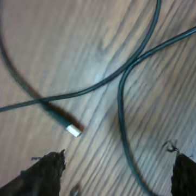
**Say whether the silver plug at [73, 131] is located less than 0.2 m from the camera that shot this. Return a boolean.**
true

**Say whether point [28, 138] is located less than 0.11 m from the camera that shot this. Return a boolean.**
false

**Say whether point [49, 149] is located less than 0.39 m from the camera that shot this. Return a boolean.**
true

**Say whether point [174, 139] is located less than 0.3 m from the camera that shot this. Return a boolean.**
true

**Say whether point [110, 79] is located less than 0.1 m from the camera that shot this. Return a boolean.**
false

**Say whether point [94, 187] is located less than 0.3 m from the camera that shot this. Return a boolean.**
true

